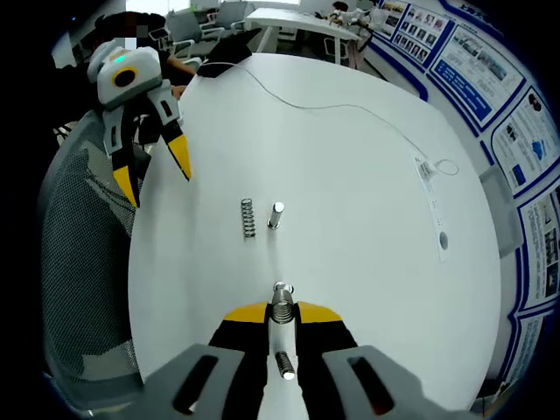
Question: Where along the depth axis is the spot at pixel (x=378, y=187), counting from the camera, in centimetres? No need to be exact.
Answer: around 31 cm

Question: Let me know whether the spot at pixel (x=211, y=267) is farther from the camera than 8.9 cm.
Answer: yes

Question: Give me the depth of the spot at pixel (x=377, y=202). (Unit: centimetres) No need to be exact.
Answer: around 30 cm

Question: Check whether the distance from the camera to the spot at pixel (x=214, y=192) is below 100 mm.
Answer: no

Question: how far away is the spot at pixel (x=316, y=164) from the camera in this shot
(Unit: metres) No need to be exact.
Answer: around 0.30 m

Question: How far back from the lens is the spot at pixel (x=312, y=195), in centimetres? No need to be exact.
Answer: around 28 cm

